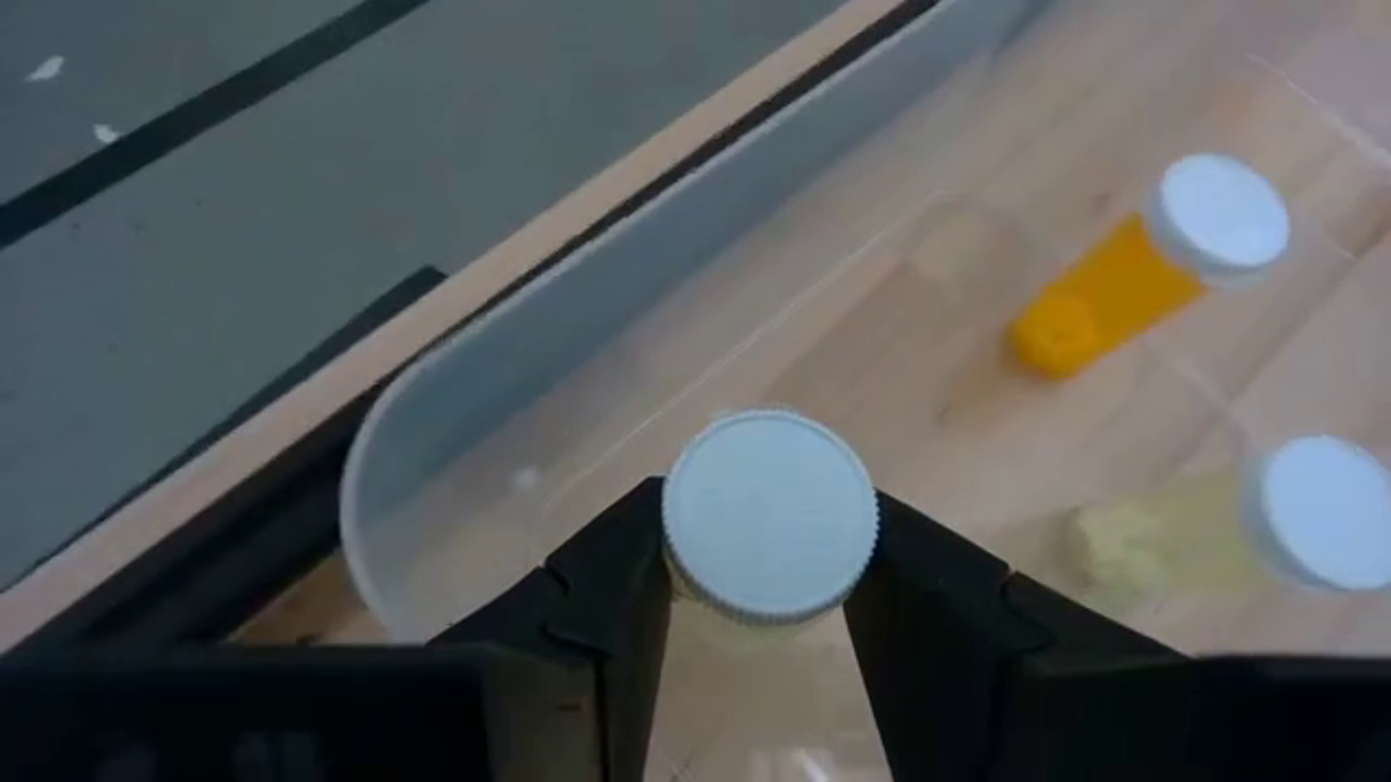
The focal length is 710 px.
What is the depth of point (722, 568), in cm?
8.2
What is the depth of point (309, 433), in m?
0.15
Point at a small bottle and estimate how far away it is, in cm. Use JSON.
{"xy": [1205, 240], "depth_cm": 13.1}
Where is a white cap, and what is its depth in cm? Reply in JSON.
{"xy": [770, 502], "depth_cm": 8.5}
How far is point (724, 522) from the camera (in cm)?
8.4
